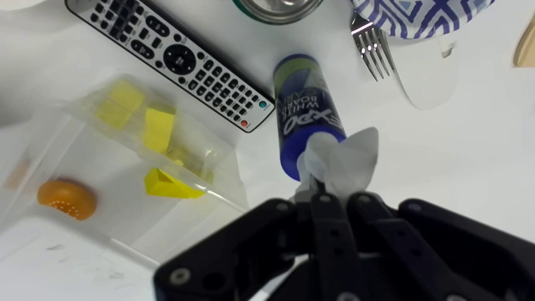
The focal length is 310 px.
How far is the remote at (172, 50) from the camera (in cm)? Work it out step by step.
Real span ≈ 4.8 cm
Edge pixels: (158, 71), (186, 30)
Span in pixels = √((186 − 158)² + (71 − 30)²) = 50 px
Depth = focal length × real span / span in pixels = 310 × 4.8 / 50 = 29.8 cm
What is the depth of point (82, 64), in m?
0.308
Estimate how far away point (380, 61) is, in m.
0.306
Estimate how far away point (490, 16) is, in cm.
29.0
